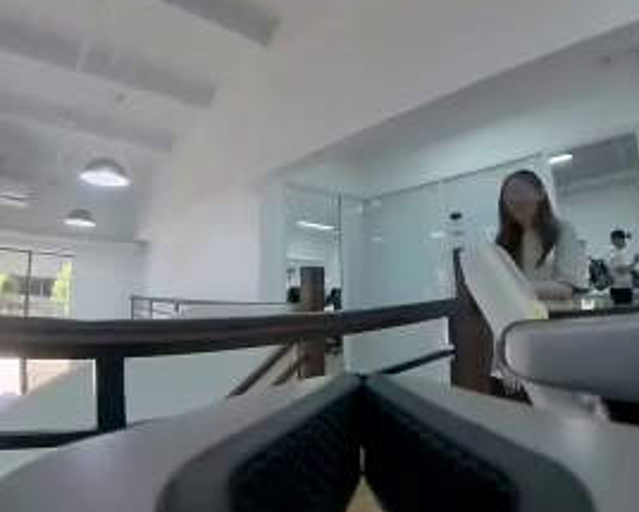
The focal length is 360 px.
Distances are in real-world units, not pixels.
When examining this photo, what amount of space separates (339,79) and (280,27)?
138.6 cm

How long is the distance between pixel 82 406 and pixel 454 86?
2.726 meters

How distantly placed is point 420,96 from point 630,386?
2.215 metres

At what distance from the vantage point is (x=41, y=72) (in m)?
3.453

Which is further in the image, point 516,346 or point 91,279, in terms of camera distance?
point 91,279

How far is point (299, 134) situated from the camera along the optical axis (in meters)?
2.933

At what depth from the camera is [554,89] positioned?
2.933 metres

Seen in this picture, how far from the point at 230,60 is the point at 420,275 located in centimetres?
347.5

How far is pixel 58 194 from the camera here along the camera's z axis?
546.8 cm

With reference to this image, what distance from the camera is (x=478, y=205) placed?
3.722m

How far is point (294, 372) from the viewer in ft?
9.374

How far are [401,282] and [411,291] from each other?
182 millimetres

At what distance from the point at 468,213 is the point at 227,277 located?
9.471 feet

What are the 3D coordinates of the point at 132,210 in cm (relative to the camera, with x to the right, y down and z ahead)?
(-345.2, -76.1, 626.1)

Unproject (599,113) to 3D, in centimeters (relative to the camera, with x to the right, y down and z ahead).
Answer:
(269.0, -130.7, 268.7)

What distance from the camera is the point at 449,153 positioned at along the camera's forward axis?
386.8cm

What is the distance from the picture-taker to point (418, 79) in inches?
79.14

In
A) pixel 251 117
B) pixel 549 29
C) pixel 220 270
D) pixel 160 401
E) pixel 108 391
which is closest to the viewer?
pixel 108 391

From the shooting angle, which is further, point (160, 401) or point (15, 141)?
point (15, 141)

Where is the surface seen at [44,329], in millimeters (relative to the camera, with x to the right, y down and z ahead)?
(-525, 155, 612)

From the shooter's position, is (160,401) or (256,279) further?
(256,279)

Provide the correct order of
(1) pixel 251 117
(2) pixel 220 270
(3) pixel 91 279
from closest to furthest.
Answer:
(1) pixel 251 117 < (2) pixel 220 270 < (3) pixel 91 279

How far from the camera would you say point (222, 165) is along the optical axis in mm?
4031
